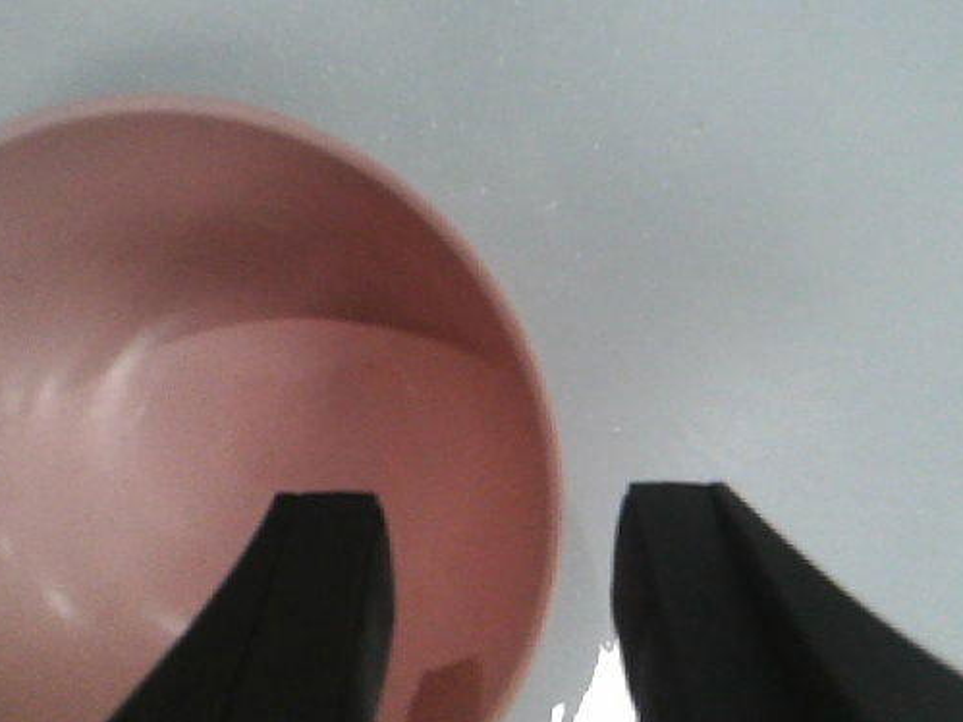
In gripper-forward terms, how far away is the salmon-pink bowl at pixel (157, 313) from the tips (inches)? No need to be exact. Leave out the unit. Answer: 3
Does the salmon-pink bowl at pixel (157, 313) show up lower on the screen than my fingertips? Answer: no
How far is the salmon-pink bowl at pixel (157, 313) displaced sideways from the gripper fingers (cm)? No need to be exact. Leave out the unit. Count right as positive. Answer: -7
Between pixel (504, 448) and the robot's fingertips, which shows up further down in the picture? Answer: the robot's fingertips
